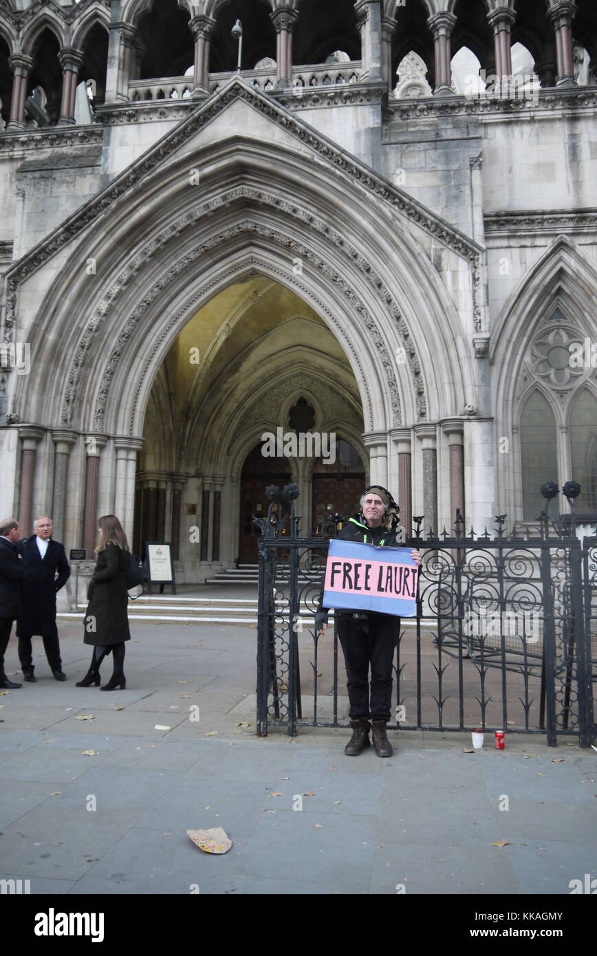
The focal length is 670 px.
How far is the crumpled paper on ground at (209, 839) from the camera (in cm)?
326.4
